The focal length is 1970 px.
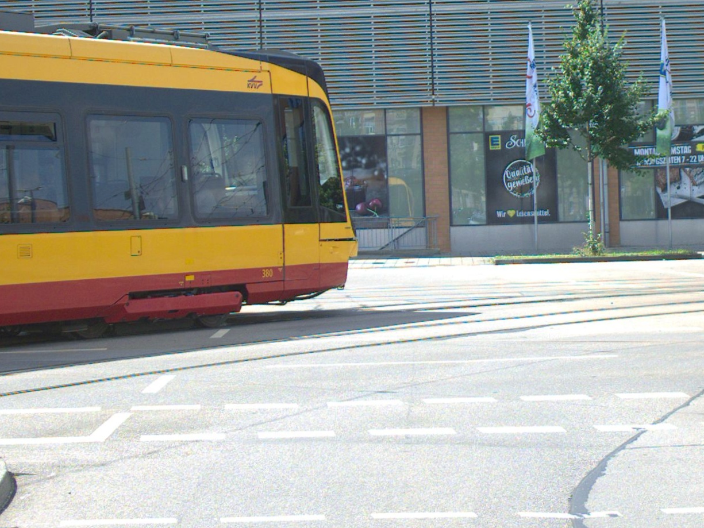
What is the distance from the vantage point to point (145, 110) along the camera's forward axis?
21.9 m

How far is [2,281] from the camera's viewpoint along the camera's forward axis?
20.1 m

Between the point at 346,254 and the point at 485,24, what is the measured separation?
37.5 m

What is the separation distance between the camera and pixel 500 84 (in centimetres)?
6149

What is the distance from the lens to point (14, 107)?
20242 millimetres

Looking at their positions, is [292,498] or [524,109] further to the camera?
[524,109]

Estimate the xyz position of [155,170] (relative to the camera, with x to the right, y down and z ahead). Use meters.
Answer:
(-2.56, -1.21, 25.67)

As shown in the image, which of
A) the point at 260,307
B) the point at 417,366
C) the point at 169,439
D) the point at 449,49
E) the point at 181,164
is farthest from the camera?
the point at 449,49

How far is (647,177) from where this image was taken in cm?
6197

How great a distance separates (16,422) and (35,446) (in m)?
1.25

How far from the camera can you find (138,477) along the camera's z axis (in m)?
10.6

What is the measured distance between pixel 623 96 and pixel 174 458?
42582 mm

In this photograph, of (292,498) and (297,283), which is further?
(297,283)

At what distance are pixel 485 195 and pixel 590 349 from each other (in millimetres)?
44097

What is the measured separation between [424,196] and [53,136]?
3886 cm

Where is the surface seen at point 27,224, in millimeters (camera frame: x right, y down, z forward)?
(-3322, -398, 20287)

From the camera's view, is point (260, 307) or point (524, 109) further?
point (524, 109)

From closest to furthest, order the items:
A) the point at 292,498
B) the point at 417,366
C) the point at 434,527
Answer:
the point at 434,527 < the point at 292,498 < the point at 417,366

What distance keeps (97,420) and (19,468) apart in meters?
2.68

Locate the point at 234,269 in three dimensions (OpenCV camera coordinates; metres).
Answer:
(-1.37, 0.07, 23.00)

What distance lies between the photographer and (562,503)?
972cm

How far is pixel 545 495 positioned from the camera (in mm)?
9933

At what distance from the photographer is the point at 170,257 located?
72.5ft
